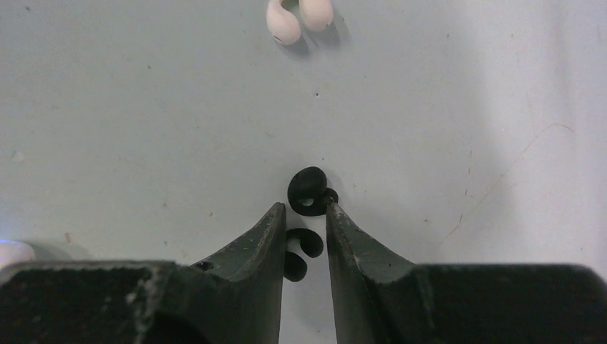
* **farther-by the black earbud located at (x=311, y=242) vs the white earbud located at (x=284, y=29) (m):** 0.036
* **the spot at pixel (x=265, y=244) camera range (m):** 0.092
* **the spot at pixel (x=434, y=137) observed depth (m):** 0.188
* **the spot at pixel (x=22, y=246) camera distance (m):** 0.107
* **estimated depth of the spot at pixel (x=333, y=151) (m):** 0.158
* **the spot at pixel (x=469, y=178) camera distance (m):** 0.212
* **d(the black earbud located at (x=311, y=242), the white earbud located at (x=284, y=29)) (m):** 0.101
